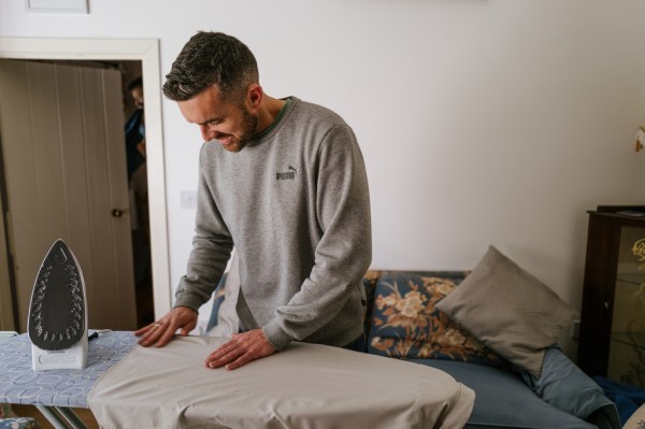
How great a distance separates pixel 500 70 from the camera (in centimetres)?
221

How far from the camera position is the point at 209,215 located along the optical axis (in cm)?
129

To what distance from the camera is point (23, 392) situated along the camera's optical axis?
87 cm

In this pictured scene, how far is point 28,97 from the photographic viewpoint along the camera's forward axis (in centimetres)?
249

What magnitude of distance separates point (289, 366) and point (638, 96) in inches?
91.0

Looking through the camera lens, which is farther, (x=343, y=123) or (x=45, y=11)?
(x=45, y=11)

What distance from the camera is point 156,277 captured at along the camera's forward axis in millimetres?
2447

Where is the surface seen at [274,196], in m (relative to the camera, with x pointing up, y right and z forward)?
(0.05, -0.12, 1.10)

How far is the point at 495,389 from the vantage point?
1743 millimetres

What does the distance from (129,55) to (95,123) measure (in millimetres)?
789

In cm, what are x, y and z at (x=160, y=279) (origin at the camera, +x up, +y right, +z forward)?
(-36, -91, 244)

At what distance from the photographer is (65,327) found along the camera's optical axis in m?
0.98

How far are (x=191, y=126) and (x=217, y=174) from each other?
1.24 metres

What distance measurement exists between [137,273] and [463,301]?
2953 millimetres

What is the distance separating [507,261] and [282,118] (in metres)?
1.50

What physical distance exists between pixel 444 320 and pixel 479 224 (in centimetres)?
59

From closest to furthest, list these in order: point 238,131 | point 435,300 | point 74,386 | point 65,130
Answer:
point 74,386 → point 238,131 → point 435,300 → point 65,130

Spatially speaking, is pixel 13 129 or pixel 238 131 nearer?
pixel 238 131

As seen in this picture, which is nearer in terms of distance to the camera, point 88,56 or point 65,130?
point 88,56

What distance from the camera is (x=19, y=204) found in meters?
2.48

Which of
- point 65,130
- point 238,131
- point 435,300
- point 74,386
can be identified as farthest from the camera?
point 65,130

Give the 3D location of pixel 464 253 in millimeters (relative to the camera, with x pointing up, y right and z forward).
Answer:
(-209, 769, 2350)

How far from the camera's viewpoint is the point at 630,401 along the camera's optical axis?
182cm
